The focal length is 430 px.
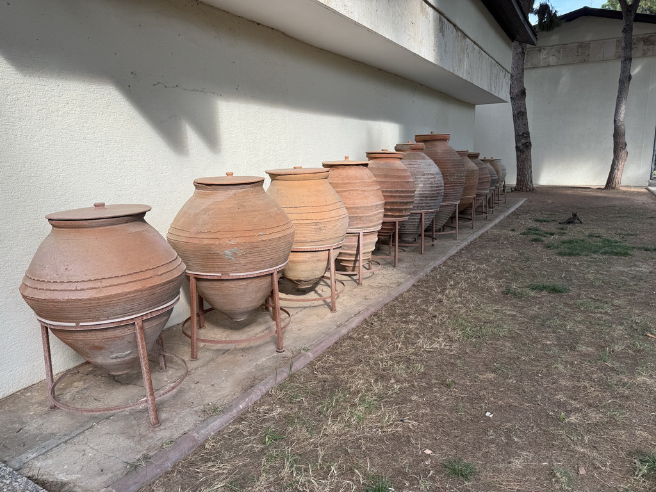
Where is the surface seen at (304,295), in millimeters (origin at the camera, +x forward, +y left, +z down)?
(4293, 233, 495)

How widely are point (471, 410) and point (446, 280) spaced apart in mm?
2538

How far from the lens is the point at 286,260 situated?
3.13m

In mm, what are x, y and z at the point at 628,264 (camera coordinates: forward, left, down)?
(5422, -3790, 238)

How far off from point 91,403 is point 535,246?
20.0 feet

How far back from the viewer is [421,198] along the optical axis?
19.0 ft

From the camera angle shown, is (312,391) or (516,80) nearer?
(312,391)

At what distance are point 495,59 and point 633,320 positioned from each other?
871 centimetres

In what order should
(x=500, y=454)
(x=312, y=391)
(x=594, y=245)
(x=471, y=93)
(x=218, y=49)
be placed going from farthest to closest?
(x=471, y=93), (x=594, y=245), (x=218, y=49), (x=312, y=391), (x=500, y=454)

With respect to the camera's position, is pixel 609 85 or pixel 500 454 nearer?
pixel 500 454

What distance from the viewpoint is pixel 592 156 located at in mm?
16375

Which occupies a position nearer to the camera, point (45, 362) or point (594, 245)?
point (45, 362)

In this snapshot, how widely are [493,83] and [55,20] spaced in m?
9.85

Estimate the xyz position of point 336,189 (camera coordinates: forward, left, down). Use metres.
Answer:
(4.42, -0.09, -0.58)

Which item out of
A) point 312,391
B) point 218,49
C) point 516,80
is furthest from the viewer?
point 516,80

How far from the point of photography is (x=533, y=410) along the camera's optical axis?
2.44m

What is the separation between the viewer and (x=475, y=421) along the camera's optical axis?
2367 millimetres

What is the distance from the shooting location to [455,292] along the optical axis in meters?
4.43

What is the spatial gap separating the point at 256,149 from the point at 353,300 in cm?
182

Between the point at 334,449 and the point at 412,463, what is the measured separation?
1.26ft

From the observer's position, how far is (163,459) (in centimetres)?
201

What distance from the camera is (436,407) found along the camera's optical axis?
2.50 m

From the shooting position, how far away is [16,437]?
2.20m
